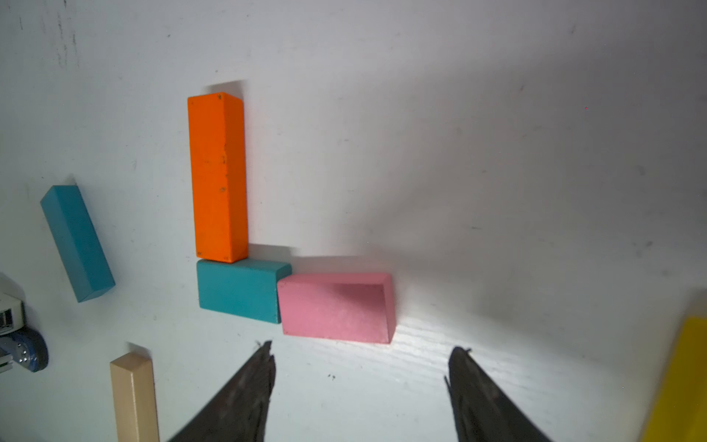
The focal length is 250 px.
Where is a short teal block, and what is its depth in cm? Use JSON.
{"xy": [239, 286], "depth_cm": 13.9}
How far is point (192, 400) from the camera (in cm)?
18.4
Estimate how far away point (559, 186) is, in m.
0.099
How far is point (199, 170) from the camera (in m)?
0.141
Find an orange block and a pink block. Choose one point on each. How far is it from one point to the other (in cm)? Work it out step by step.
Orange block: at (217, 135), depth ~ 13.4 cm
Pink block: at (332, 306), depth ~ 12.1 cm
Difference in the image plane ~ 10.4 cm
Depth difference = 13.4 - 12.1 = 1.3 cm
Straight-line distance = sqrt(difference in the image plane**2 + depth difference**2) = sqrt(10.4**2 + 1.3**2) = 10.5 cm
